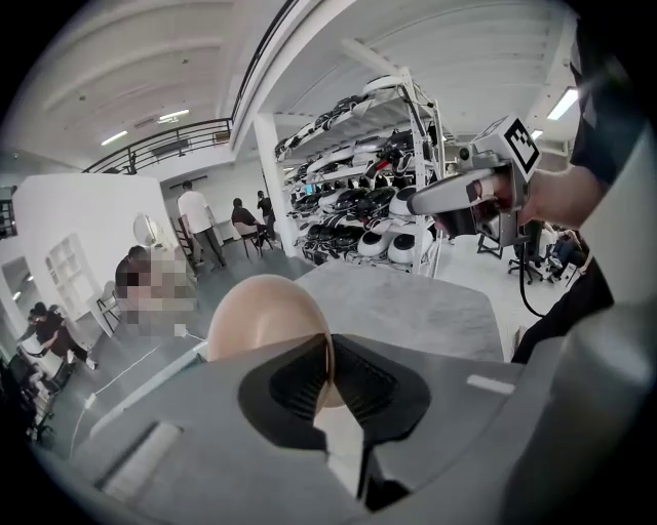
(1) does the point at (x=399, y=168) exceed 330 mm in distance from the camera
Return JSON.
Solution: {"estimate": true}
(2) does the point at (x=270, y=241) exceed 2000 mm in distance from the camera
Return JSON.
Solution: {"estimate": true}
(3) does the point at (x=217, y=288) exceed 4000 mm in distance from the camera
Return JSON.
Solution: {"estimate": false}
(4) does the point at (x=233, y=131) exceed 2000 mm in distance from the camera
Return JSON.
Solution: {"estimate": true}
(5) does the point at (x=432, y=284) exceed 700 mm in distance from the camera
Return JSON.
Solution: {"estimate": false}
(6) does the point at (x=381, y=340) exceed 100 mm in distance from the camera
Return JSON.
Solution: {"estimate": true}
